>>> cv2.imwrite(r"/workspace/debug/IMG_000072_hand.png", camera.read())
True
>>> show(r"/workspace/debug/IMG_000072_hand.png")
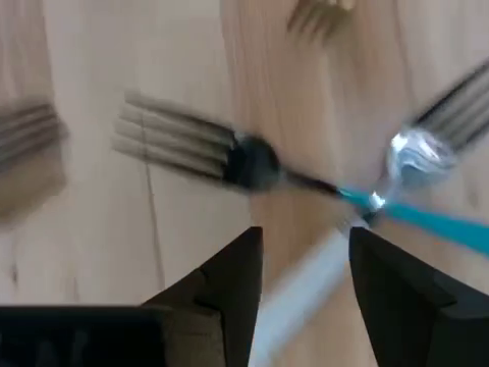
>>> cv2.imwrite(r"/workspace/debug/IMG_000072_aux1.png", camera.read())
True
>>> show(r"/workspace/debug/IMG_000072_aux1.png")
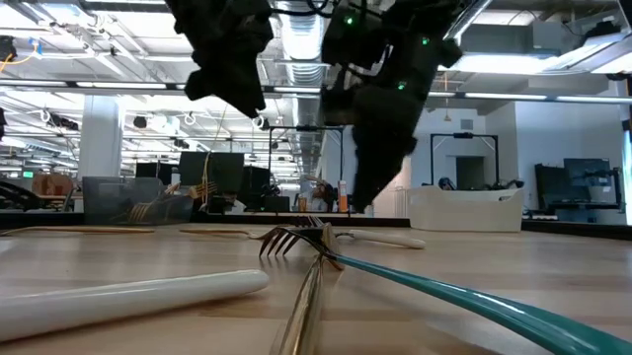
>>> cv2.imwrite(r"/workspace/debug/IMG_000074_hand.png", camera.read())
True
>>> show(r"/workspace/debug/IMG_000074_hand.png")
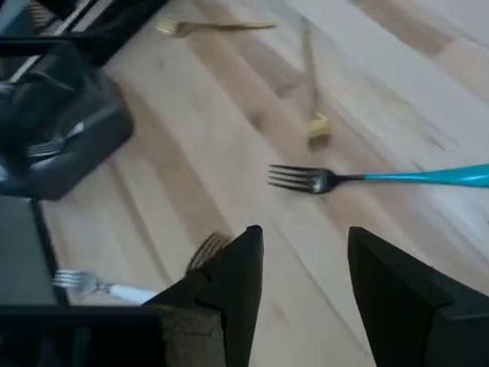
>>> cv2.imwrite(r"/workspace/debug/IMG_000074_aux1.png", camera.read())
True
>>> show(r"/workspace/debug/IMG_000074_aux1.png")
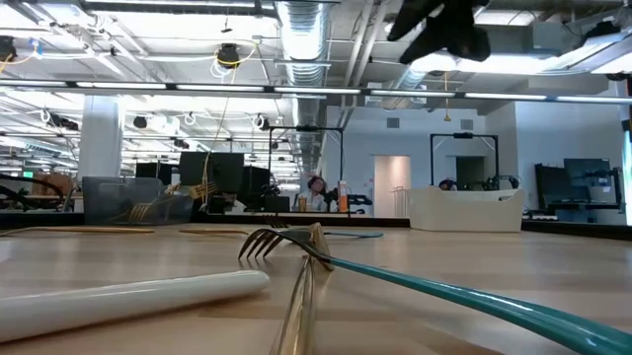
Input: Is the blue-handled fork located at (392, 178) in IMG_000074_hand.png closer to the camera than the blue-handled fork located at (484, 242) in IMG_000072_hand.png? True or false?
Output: false
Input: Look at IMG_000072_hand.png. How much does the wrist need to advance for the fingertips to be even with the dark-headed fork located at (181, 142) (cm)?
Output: 5.1 cm
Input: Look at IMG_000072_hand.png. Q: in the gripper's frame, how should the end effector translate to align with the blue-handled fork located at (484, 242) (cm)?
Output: right by 7.3 cm, then down by 1.3 cm
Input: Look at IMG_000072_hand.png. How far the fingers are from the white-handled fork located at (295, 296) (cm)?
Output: 4.5 cm
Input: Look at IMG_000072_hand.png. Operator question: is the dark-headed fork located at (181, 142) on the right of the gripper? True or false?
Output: false
